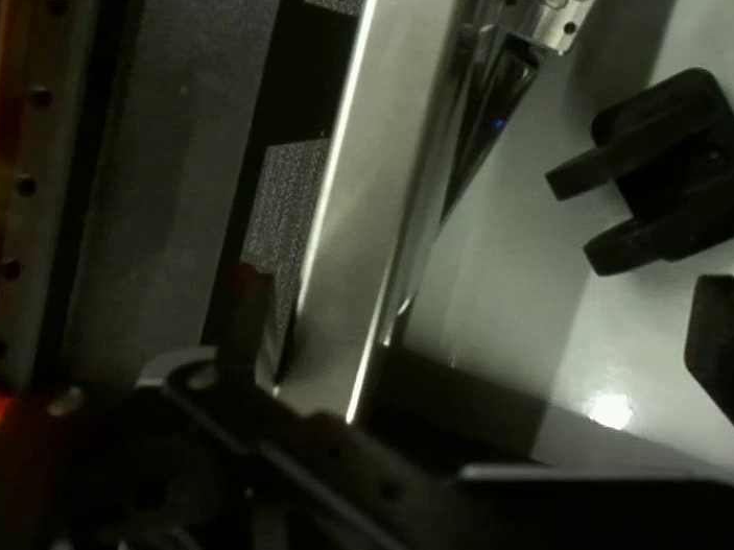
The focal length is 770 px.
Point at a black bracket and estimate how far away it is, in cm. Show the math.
Position in the image: (676, 154)
Edges: (620, 103), (695, 253)
Apparent size = sqrt((695 - 620)^2 + (253 - 103)^2) = 168 px
Actual size ≈ 3.8 cm
Depth = focal length * actual size / apparent size = 770 * 3.8 / 168 = 17.4 cm
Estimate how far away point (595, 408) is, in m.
0.200
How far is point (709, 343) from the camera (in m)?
0.153
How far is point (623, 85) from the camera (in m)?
0.188
